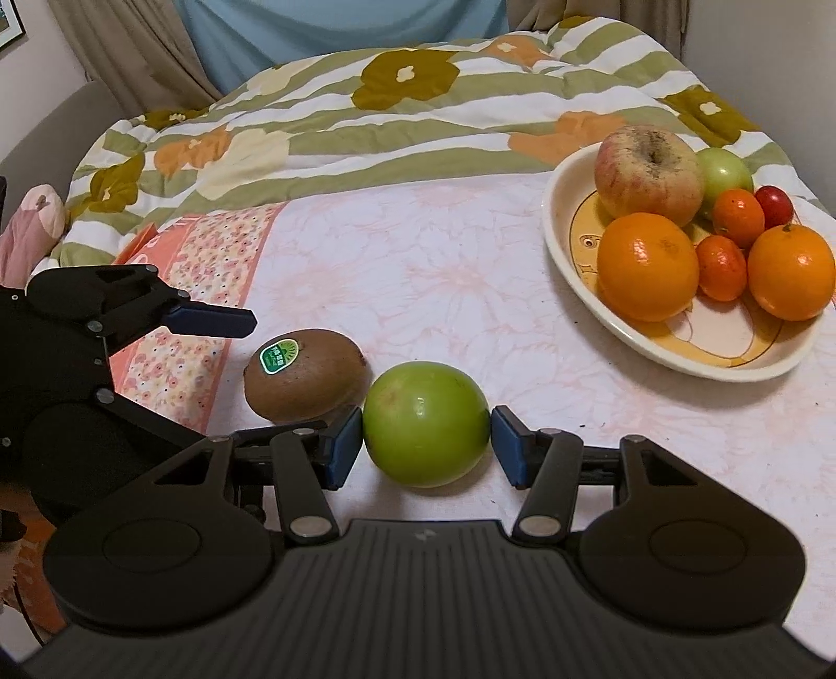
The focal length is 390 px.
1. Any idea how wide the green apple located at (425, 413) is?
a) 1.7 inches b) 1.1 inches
a) 1.7 inches
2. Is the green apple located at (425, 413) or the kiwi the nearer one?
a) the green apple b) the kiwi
a) the green apple
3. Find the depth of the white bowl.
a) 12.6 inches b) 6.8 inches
b) 6.8 inches
